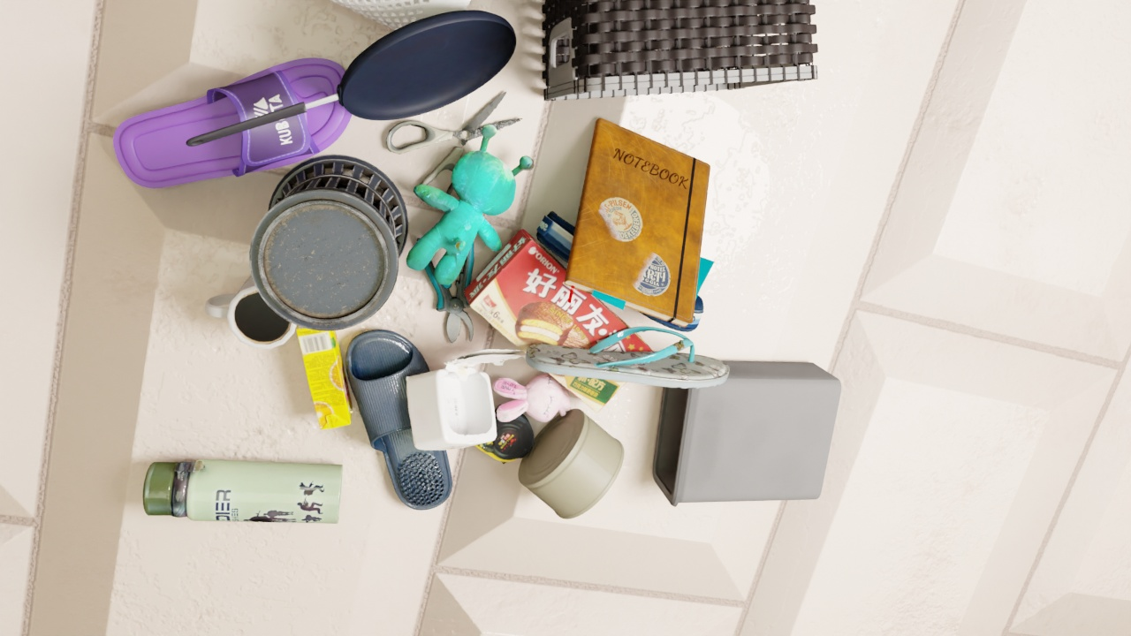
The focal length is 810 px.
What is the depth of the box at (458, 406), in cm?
99.3
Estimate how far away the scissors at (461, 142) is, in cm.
97.7
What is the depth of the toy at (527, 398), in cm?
106.8
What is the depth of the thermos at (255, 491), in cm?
101.6
